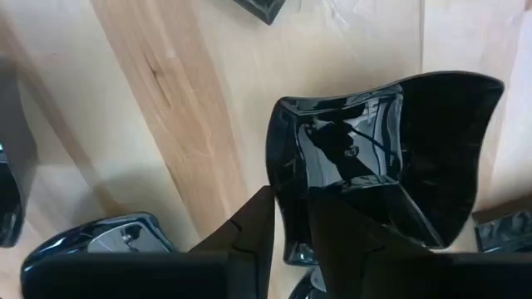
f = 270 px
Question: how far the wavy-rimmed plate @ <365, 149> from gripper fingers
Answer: Approximately 3.4 centimeters.

